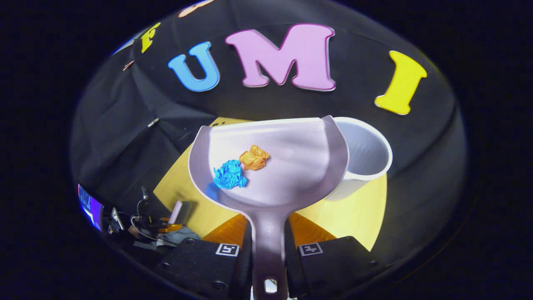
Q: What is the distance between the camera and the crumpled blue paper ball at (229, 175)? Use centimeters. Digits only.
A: 16.9
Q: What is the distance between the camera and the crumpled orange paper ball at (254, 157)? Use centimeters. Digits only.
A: 17.7
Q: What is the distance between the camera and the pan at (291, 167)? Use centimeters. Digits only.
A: 17.2
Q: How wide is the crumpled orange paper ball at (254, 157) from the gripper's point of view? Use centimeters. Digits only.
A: 4.0
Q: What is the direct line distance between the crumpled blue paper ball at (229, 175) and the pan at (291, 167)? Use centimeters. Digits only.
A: 8.3
